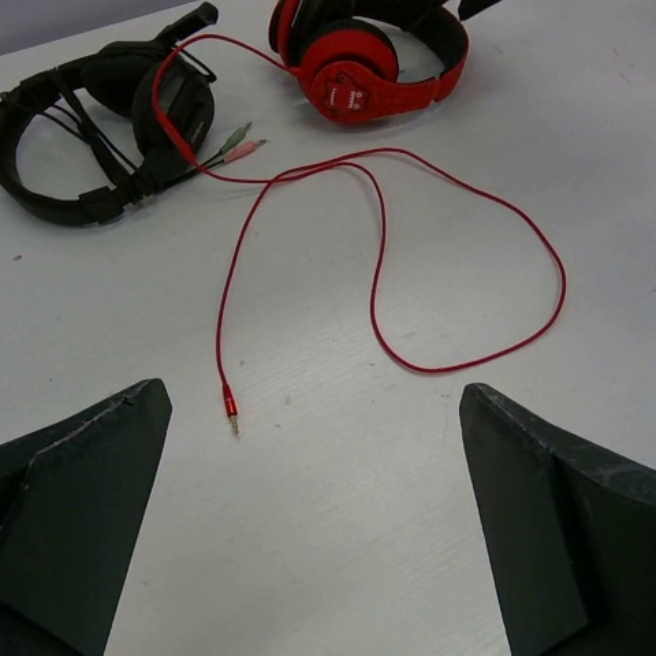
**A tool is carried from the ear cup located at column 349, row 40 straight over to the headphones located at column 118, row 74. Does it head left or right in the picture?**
left

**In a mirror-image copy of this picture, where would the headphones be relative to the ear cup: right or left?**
right

